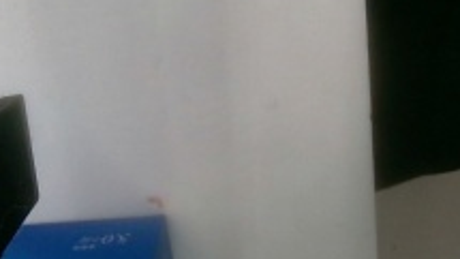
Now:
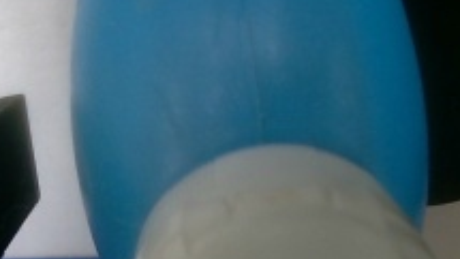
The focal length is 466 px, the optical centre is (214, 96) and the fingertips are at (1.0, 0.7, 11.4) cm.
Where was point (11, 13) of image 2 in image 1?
out of view
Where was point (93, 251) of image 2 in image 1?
[118, 212]
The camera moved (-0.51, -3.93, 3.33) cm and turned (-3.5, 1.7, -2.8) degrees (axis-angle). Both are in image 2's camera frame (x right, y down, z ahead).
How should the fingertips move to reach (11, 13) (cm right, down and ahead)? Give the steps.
Match in image 1: out of view, so can't triangulate
Depth ≈ 24.3 cm
Right of the camera = (x − centre x) × depth / focal length = (11 − 214) × 24.3 / 466 = -10.6 cm
Down from the camera = (y − centre y) × depth / focal length = (13 − 96) × 24.3 / 466 = -4.3 cm
Offset = (right, down, depth) − fingertips = (-10.6, -4.3, 24.3) − (1.0, 0.7, 11.4) = (-11.6, -5.0, 12.9) cm
Would the fingertips close on that exact spot? no
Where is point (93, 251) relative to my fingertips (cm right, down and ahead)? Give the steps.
Match in image 1: (118, 212)
Lens distortion: small
With the camera's turn undone = (118, 212) rotated by (3.5, -1.7, 2.8) degrees = (100, 178)
Parallax in y = 178 − 251 = -73 px
Pixels from centre = 178 − 96 = 82 px
Depth = (focal length × move down − pixels from centre × move ahead) / parallax = (466 × (-3.93) − 82 × 3.33) / (-73) = (-1831.38 − 273.06) / (-73) = -2104.44 / (-73) = 28.8 cm
Right of the camera = (x − centre x) × depth / focal length = (93 − 214) × 28.8 / 466 = -7.5 cm
Down from the camera = (y − centre y) × depth / focal length = (251 − 96) × 28.8 / 466 = 9.6 cm
Offset = (right, down, depth) − fingertips = (-7.5, 9.6, 28.8) − (1.0, 0.7, 11.4) = (-8.5, 8.9, 17.4) cm
Would the fingertips close on that exact spot? no
